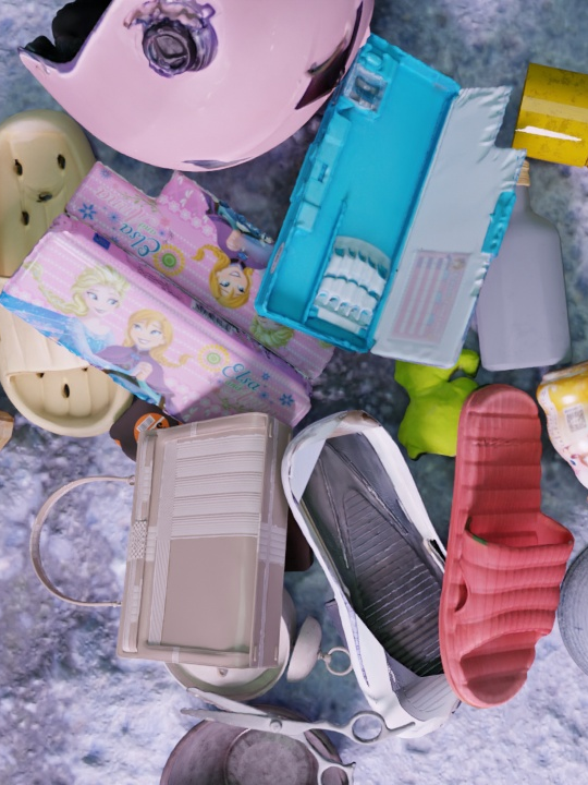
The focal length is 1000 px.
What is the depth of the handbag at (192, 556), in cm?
73.5
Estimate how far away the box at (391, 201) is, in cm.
75.7
